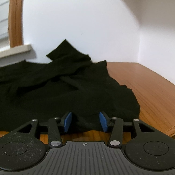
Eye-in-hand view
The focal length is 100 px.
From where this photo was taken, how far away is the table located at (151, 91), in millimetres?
246 mm
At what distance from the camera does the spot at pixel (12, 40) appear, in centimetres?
29.9 cm
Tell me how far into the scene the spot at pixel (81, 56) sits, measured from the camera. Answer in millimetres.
389 mm
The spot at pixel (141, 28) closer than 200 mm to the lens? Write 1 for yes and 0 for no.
0
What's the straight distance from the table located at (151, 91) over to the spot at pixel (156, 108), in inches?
2.9 in
